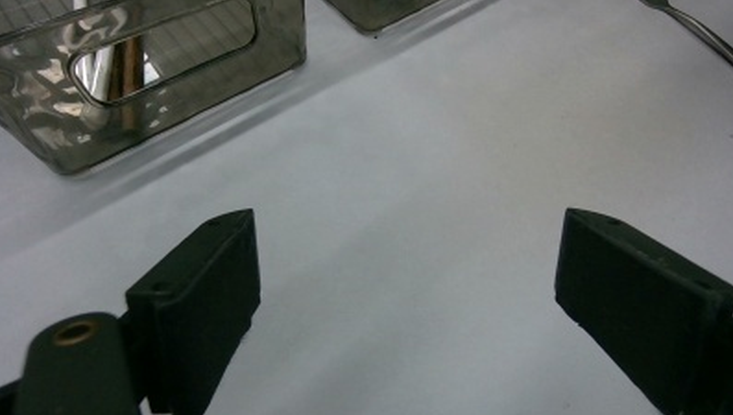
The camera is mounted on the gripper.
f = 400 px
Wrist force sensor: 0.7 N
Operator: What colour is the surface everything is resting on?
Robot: White or light grey
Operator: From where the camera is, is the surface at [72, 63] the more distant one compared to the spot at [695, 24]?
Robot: No
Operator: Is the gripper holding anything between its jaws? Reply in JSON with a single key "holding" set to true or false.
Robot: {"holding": false}
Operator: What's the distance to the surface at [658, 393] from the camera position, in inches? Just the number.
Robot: 2.7
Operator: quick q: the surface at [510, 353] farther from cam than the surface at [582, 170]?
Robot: No
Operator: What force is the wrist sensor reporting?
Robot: The wrist sensor is reporting 0.7 N.
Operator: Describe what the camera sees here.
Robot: Two dark gripper jaws stand open over a pale, mostly empty surface. A see-through smoky grey bin with a few items in it is at the top left, and part of another similar one shows at the top edge. The end of a thin metal utensil is visible in the top right corner.
